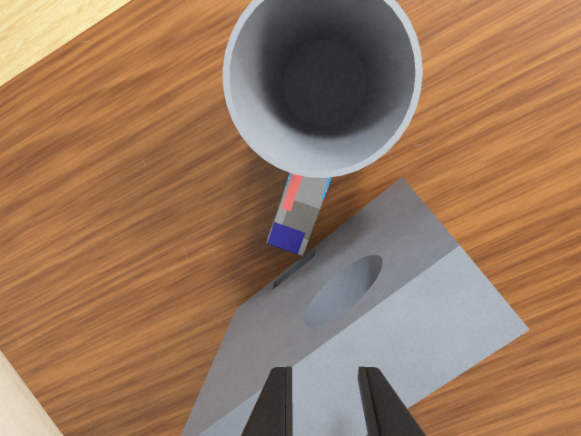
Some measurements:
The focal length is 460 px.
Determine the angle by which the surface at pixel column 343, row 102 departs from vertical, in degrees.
About 90°.
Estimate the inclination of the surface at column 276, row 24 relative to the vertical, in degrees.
About 7°.
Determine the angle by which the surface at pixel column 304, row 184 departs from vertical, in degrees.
About 90°.
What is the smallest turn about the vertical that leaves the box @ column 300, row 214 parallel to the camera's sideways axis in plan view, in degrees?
About 71°.
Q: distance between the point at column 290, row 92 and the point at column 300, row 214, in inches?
About 3.2 in.
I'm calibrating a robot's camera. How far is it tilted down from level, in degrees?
About 74°.
